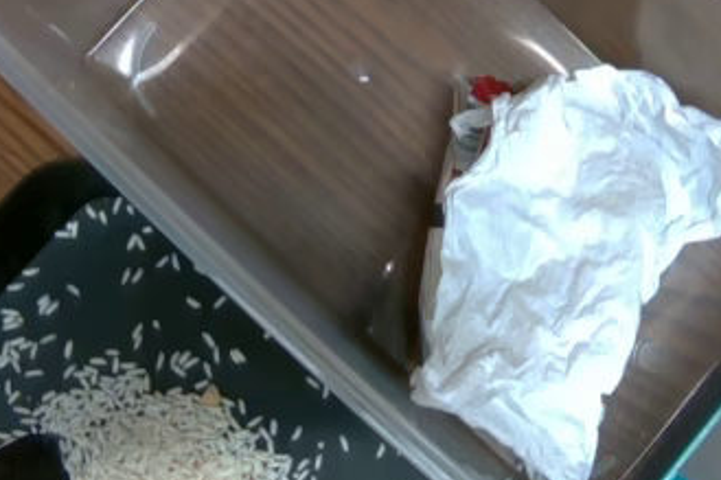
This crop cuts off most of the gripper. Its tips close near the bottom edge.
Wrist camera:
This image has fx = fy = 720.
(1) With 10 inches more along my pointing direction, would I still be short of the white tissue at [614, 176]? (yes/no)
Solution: No
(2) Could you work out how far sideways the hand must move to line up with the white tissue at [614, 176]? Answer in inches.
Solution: right 3
